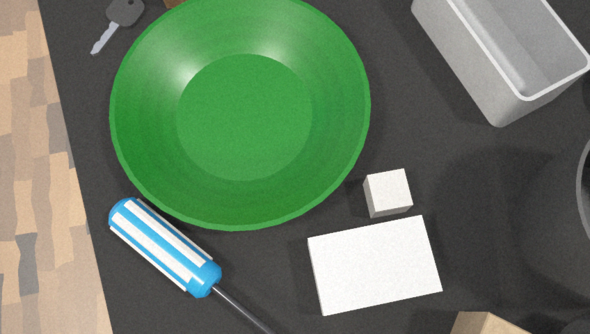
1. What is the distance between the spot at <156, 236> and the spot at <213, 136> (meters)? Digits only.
0.069
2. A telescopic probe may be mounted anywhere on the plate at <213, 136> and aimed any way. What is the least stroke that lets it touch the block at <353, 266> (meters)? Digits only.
0.012
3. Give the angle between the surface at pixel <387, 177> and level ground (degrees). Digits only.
0
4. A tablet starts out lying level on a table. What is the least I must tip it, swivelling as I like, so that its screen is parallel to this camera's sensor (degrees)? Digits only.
16
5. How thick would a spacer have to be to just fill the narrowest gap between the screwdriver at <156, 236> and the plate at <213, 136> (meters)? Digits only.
0.009
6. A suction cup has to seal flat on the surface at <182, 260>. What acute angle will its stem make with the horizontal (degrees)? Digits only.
83
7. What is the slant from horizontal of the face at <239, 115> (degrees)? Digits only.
0
